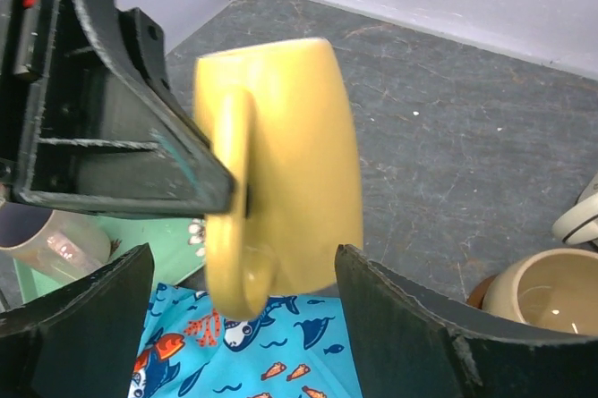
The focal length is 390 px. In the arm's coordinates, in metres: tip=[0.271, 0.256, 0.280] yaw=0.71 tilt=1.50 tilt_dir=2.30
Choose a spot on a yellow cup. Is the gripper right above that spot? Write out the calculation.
Yellow cup: pixel (271, 102)
Where the gripper would land: (242, 252)
Error right in the picture ≈ 0.019 m
Error up in the picture ≈ 0.043 m
Picture right, in the arm's axes = (cos(yaw), sin(yaw)) = (cos(0.71), sin(0.71)) = (0.758, 0.652)
Picture up, in the arm's axes = (-sin(yaw), cos(yaw)) = (-0.652, 0.758)
Move = error right × picture right + error up × picture up = 0.019 × (0.758, 0.652) + 0.043 × (-0.652, 0.758) = (-0.014, 0.045) m
New position = tip + move = (0.271, 0.256) + (-0.014, 0.045) = (0.257, 0.301) m
Distance to move = √((-0.014)² + 0.045²) = 0.047 m
Lined up (within 0.02 m)? 0.047 ≥ 0.02, so no
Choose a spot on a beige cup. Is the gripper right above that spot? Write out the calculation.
Beige cup: pixel (52, 239)
Where the gripper would land: (242, 252)
Error right in the picture ≈ -0.250 m
Error up in the picture ≈ 0.131 m
Picture right, in the arm's axes = (cos(yaw), sin(yaw)) = (cos(0.71), sin(0.71)) = (0.758, 0.652)
Picture up, in the arm's axes = (-sin(yaw), cos(yaw)) = (-0.652, 0.758)
Move = error right × picture right + error up × picture up = -0.250 × (0.758, 0.652) + 0.131 × (-0.652, 0.758) = (-0.275, -0.064) m
New position = tip + move = (0.271, 0.256) + (-0.275, -0.064) = (-0.004, 0.192) m
Distance to move = √((-0.275)² + (-0.064)²) = 0.282 m
Lined up (within 0.02 m)? 0.282 ≥ 0.02, so no
